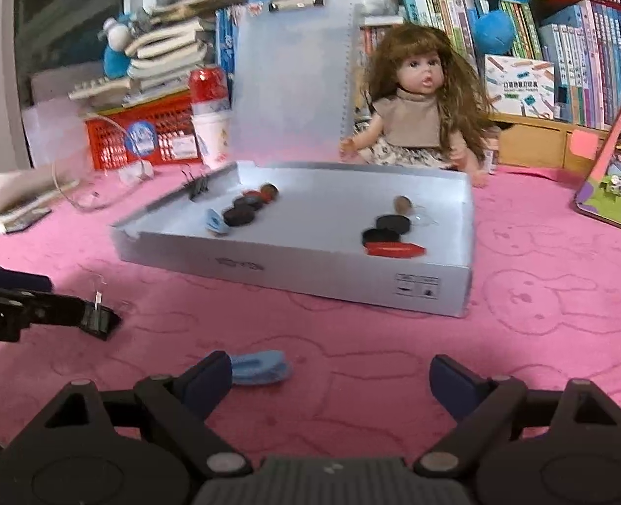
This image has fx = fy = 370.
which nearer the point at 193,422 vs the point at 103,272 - the point at 193,422
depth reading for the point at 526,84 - 46.5 cm
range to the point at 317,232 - 33.7 cm
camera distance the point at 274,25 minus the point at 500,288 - 31.4 cm
